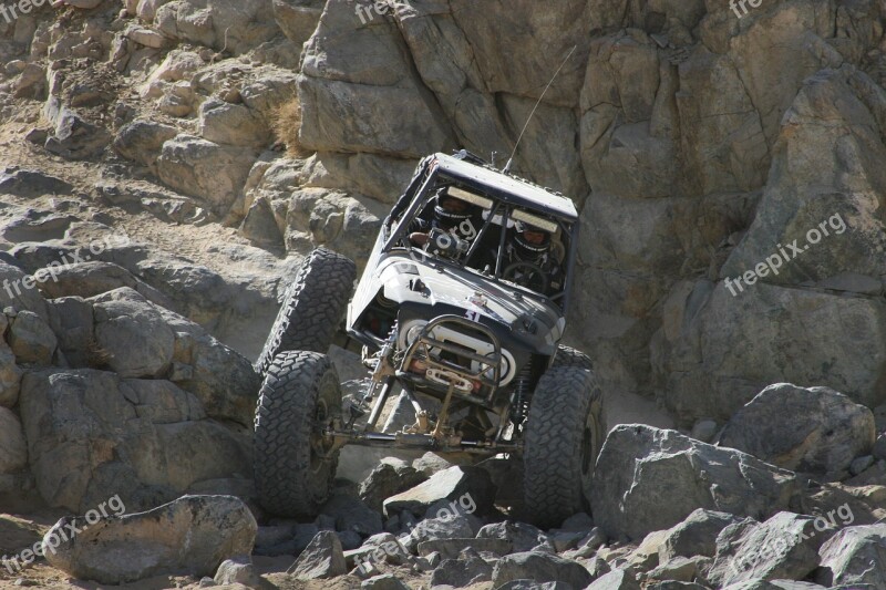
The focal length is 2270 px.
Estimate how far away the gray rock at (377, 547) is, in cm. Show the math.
Endpoints: (344, 552), (411, 556)
True span ≈ 39.1 cm
Span in the image = √((411 - 344)² + (556 - 552)²) = 67 px
Distance from the camera = focal length × true span / span in the image = 2270 × 39.1 / 67 = 1324.7 cm
